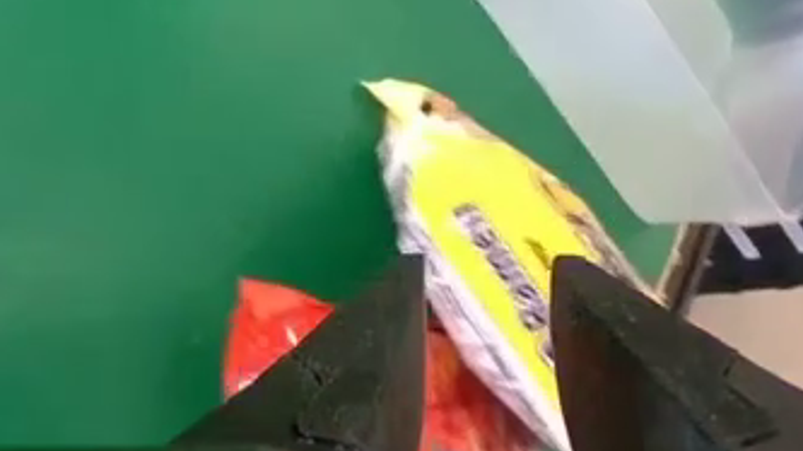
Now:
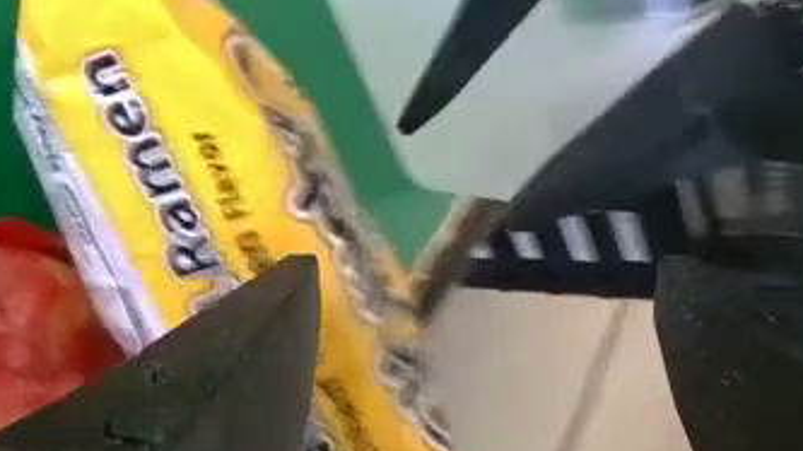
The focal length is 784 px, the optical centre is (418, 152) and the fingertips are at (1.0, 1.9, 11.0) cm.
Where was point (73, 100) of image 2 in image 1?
[448, 233]
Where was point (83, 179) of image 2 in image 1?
[457, 280]
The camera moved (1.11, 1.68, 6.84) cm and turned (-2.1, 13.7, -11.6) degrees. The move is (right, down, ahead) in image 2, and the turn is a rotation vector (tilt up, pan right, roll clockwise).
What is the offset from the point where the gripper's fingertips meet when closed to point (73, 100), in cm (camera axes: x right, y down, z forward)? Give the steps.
In image 1: (448, 233)
Lens distortion: small
Without the rotation = (448, 233) rotated by (2.1, -13.7, 11.6) degrees = (245, 191)
Parallax in x = 245 - 73 = 172 px
Pixels from centre = 245 - 418 = -173 px
Depth = (focal length × move right - pixels from centre × move ahead) / parallax = (784 × 1.11 - (-173) × 6.84) / 172 = (870.24 - (-1183.32)) / 172 = 2053.56 / 172 = 11.9 cm
Right of the camera = (x - centre x) × depth / focal length = (73 - 418) × 11.9 / 784 = -5.2 cm
Down from the camera = (y - centre y) × depth / focal length = (100 - 152) × 11.9 / 784 = -0.8 cm
Offset = (right, down, depth) - fingertips = (-5.2, -0.8, 11.9) - (1.0, 1.9, 11.0) = (-6.2, -2.7, 0.9) cm
Would the fingertips close on that exact spot? no
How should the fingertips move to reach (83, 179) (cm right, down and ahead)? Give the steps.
In image 1: (457, 280)
Lens distortion: small
Without the rotation = (457, 280) rotated by (2.1, -13.7, 11.6) degrees = (245, 239)
Parallax in x = 245 - 83 = 162 px
Pixels from centre = 245 - 418 = -173 px
Depth = (focal length × move right - pixels from centre × move ahead) / parallax = (784 × 1.11 - (-173) × 6.84) / 162 = (870.24 - (-1183.32)) / 162 = 2053.56 / 162 = 12.7 cm
Right of the camera = (x - centre x) × depth / focal length = (83 - 418) × 12.7 / 784 = -5.4 cm
Down from the camera = (y - centre y) × depth / focal length = (179 - 152) × 12.7 / 784 = 0.4 cm
Offset = (right, down, depth) - fingertips = (-5.4, 0.4, 12.7) - (1.0, 1.9, 11.0) = (-6.4, -1.5, 1.7) cm
Would the fingertips close on that exact spot? no
